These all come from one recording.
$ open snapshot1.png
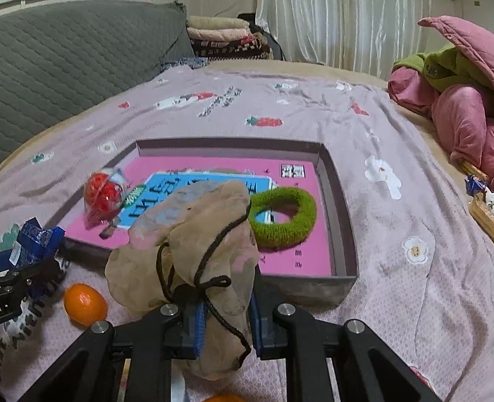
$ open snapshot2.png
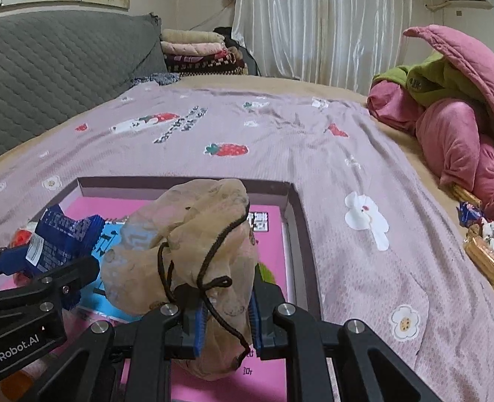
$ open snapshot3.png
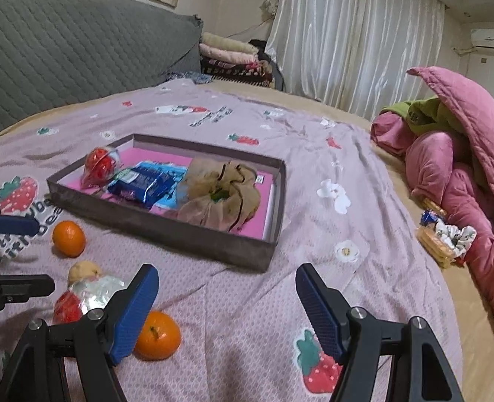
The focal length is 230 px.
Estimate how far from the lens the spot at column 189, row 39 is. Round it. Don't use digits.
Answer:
One hundred forty-one centimetres
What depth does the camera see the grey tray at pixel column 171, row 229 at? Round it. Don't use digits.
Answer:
Twenty-one centimetres
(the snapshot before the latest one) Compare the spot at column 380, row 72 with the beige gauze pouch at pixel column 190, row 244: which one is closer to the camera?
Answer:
The beige gauze pouch at pixel column 190, row 244
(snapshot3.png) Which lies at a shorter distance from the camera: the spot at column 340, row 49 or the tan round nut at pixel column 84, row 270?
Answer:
The tan round nut at pixel column 84, row 270
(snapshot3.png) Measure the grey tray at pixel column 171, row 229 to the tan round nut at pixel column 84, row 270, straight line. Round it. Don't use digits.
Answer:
Nine centimetres
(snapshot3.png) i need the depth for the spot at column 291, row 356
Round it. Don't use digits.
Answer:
Thirteen centimetres
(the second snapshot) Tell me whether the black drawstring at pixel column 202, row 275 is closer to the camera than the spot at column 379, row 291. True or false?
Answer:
True
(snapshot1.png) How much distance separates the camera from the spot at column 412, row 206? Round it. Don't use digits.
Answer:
Twenty-four centimetres
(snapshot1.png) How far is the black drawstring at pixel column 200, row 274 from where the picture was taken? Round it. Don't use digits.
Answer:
Seven centimetres
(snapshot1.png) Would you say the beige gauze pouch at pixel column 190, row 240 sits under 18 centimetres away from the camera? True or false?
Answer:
True
